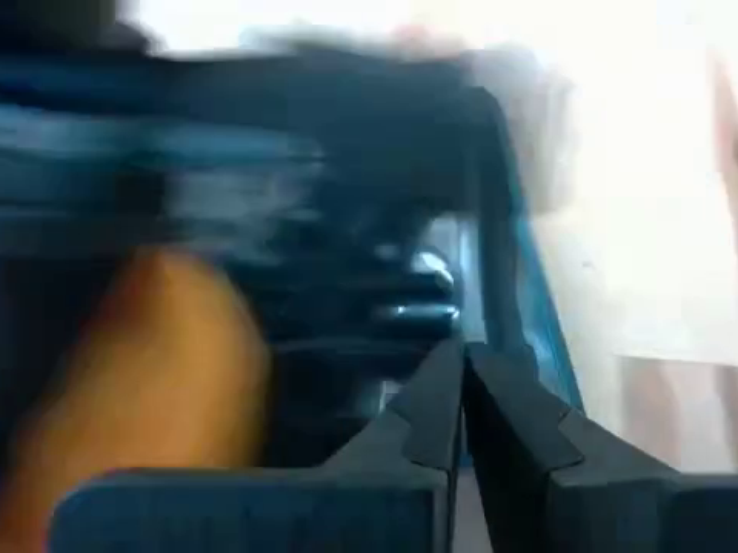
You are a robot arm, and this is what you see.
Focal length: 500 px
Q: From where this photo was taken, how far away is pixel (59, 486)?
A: Approximately 0.109 m.
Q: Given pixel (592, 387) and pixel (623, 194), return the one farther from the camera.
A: Pixel (623, 194).
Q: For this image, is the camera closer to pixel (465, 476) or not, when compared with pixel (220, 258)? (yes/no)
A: Yes.
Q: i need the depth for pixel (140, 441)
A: Approximately 0.112 m.
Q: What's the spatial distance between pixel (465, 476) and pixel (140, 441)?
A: Approximately 0.070 m.
